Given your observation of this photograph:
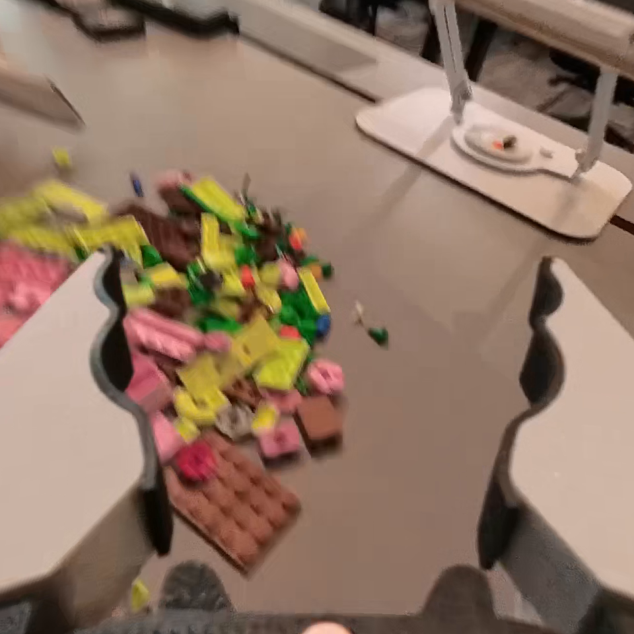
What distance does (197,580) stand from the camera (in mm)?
61

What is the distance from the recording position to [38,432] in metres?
0.080

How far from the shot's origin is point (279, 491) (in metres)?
0.209

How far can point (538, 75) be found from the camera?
3.124m

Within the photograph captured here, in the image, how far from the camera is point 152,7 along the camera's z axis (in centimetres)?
54.1

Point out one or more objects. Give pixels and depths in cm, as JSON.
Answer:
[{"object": "brown studded plate", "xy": [238, 504], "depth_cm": 20.3}]
